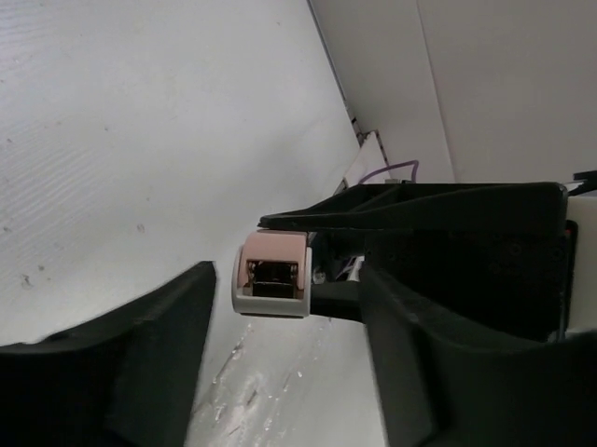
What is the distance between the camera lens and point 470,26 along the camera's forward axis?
600mm

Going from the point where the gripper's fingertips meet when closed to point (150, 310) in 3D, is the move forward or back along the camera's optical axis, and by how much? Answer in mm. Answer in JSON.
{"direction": "back", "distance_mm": 57}

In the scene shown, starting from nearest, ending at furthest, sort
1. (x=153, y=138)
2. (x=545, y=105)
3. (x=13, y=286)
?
1. (x=13, y=286)
2. (x=153, y=138)
3. (x=545, y=105)

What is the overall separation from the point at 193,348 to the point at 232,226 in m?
0.282

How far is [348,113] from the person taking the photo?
70.8cm

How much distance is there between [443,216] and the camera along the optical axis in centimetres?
15.2

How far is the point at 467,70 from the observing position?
0.642 metres

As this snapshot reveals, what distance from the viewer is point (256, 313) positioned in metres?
0.130

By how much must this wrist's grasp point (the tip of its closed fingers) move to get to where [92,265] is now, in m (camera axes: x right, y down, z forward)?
(-0.149, 0.011, 0.119)

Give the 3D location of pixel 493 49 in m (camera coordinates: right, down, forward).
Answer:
(0.326, -0.303, 0.610)

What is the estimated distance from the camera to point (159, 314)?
9.1 centimetres

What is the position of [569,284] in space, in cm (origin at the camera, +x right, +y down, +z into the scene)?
(11.0, 2.3, 14.8)

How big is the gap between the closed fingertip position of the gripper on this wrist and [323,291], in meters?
0.027

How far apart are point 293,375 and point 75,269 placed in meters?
0.295

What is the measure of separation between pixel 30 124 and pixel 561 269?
1.033 feet

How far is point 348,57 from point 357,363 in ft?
1.838

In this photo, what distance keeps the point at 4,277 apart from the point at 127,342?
20.9 cm

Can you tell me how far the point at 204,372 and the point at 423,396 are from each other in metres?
0.312

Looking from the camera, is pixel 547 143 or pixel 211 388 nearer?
pixel 211 388

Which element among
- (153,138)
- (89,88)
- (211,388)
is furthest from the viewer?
(211,388)

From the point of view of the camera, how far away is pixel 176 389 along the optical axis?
4.10 inches

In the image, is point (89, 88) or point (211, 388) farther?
point (211, 388)

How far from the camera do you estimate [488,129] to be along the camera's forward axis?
0.694 m

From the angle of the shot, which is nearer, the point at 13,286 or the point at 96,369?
the point at 96,369

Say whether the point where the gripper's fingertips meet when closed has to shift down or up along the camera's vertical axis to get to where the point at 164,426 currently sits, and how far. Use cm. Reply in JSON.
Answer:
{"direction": "down", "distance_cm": 3.6}

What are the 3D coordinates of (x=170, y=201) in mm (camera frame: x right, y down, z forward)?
(-119, -25, 331)

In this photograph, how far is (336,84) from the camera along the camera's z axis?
64.8 centimetres
